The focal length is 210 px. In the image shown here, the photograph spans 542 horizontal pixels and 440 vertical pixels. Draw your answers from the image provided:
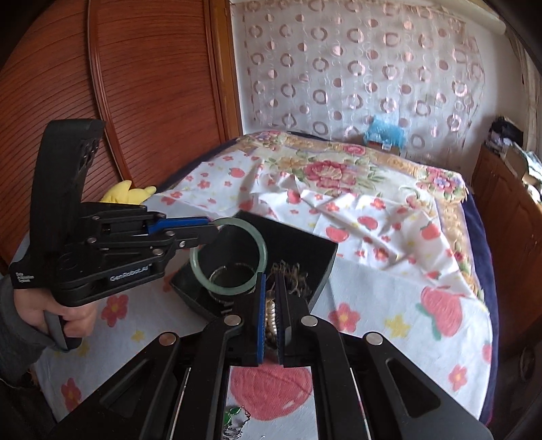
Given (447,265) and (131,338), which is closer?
(131,338)

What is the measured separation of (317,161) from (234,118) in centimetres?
139.7

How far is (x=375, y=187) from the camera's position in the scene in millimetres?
861

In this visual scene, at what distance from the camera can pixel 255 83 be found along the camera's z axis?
1747mm

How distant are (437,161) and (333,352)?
6.759 feet

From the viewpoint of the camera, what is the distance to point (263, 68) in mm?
1603

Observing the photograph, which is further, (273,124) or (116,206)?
(273,124)

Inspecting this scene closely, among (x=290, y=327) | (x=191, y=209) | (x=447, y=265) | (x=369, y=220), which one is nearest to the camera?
(x=290, y=327)

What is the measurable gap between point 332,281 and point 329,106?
1.874 metres

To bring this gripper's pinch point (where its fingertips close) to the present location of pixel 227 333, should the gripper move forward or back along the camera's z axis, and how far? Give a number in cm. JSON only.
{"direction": "back", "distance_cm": 5.8}

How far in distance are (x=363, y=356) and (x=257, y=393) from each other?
147 millimetres

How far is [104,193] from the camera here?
0.692m

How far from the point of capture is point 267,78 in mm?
1668

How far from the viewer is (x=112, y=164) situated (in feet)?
2.271

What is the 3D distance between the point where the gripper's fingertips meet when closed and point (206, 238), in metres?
0.078

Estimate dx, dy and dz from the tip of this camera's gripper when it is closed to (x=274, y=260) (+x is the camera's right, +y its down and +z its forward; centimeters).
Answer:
(0.4, 0.1, 11.8)

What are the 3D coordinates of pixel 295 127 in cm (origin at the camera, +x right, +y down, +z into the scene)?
(25.2, -101.4, 192.5)

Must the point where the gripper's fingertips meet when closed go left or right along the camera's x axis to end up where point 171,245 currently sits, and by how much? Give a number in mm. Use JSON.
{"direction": "left", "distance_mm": 71}

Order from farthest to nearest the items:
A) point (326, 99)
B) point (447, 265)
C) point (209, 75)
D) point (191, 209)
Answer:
point (326, 99) → point (209, 75) → point (447, 265) → point (191, 209)

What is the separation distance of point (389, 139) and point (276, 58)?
1280mm

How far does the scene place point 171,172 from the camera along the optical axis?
976 millimetres

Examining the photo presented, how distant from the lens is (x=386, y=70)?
1151 mm

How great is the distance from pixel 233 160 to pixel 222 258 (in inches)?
33.67

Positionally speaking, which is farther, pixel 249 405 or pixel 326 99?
pixel 326 99

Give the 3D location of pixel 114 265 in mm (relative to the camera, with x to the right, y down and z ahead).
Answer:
(-87, 21, 91)

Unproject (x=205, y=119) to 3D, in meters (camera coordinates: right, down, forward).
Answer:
(-0.376, -0.634, 1.063)

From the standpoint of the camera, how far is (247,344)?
0.229 ft
